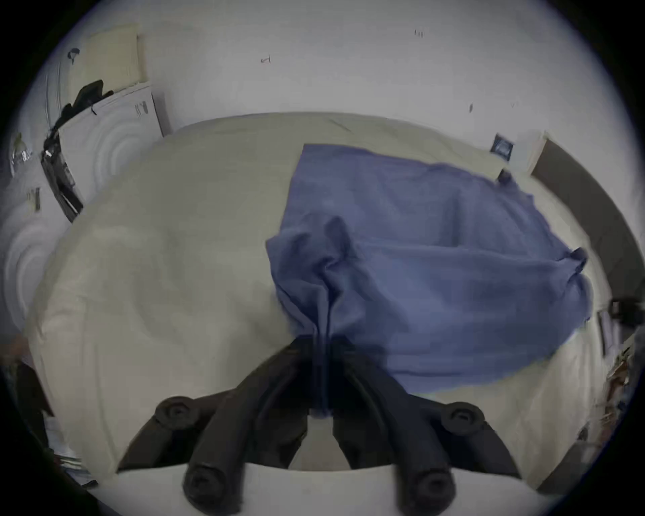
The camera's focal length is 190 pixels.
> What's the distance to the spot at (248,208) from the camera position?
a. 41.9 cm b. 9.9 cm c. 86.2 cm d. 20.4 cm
d
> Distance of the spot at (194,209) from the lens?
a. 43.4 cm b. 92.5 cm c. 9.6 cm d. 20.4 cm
d
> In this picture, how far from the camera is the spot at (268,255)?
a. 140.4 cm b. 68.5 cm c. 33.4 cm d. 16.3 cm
d
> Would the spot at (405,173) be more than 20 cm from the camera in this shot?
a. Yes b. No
a
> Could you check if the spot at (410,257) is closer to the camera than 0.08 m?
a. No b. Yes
a
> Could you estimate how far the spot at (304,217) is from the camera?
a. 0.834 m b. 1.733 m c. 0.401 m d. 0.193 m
d
